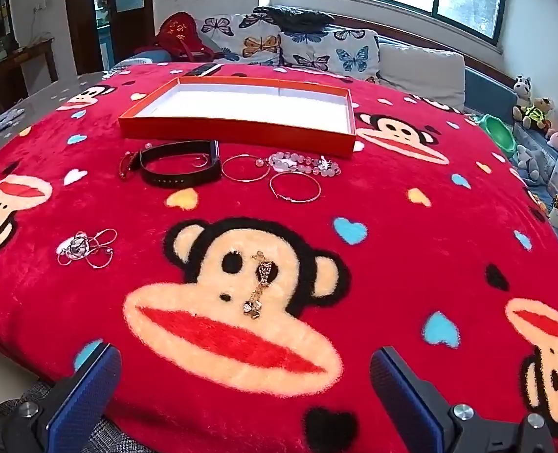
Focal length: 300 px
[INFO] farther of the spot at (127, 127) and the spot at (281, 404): The spot at (127, 127)
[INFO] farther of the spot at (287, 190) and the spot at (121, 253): The spot at (287, 190)
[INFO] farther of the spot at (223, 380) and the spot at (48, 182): The spot at (48, 182)
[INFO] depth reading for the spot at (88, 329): 159 millimetres
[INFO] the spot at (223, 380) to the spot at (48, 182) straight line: 300 millimetres
